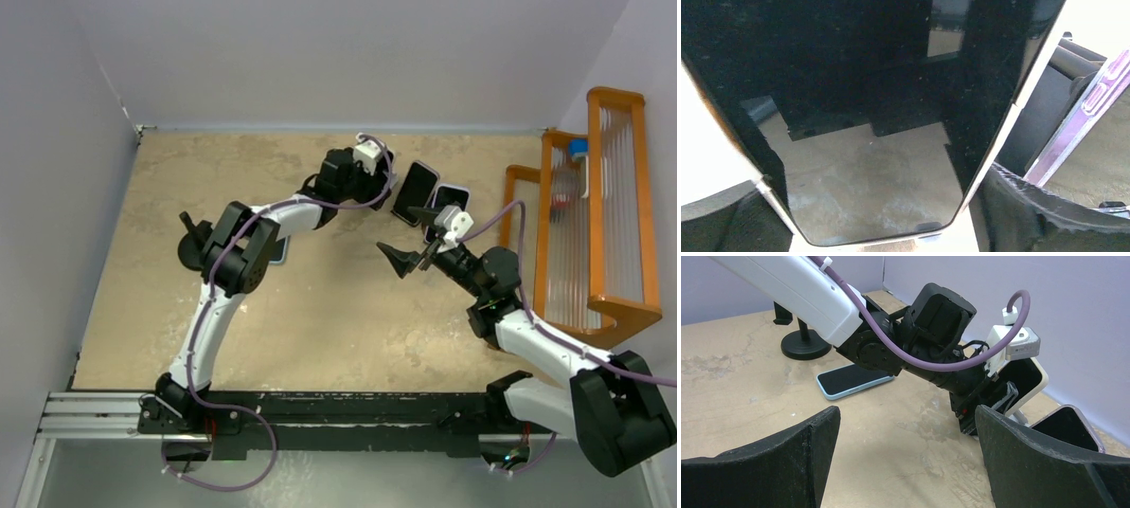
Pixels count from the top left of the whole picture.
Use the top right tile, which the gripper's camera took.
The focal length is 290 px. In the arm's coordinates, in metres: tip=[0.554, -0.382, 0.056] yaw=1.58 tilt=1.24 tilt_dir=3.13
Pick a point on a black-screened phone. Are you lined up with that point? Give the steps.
Black-screened phone: at (838, 79)
Where the gripper would land if it went straight down: (890, 158)
Error right in the image ≈ -0.014 m
Error up in the image ≈ -0.004 m
Image right, in the arm's axes = (cos(yaw), sin(yaw)) = (cos(1.58), sin(1.58)) = (-0.009, 1.000)
Image up, in the arm's axes = (-sin(yaw), cos(yaw)) = (-1.000, -0.009)
Move = error right * image right + error up * image up = -0.014 * (-0.009, 1.000) + (-0.004) * (-1.000, -0.009) = (0.004, -0.014) m
Target = tip + move = (0.554, -0.382) + (0.004, -0.014) = (0.558, -0.396) m
Length of the move = sqrt(0.004^2 + (-0.014)^2) = 0.015 m
Lined up (within 0.02 m)? 0.015 < 0.02, so yes
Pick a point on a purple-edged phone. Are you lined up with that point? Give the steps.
Purple-edged phone: at (1120, 70)
Where the gripper would land if it went straight down: (890, 158)
Error right in the image ≈ 0.066 m
Error up in the image ≈ 0.008 m
Image right, in the arm's axes = (cos(yaw), sin(yaw)) = (cos(1.58), sin(1.58)) = (-0.009, 1.000)
Image up, in the arm's axes = (-sin(yaw), cos(yaw)) = (-1.000, -0.009)
Move = error right * image right + error up * image up = 0.066 * (-0.009, 1.000) + 0.008 * (-1.000, -0.009) = (-0.009, 0.066) m
Target = tip + move = (0.554, -0.382) + (-0.009, 0.066) = (0.545, -0.316) m
Length of the move = sqrt((-0.009)^2 + 0.066^2) = 0.067 m
Lined up (within 0.02 m)? 0.067 >= 0.02, so no
